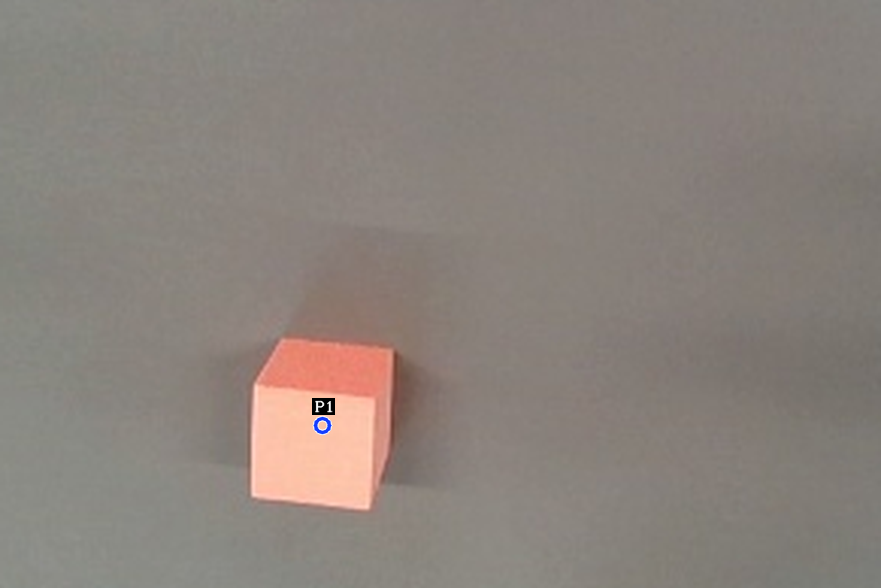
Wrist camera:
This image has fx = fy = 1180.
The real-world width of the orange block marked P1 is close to 0.070 meters.
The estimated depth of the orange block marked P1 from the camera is 0.568 meters.
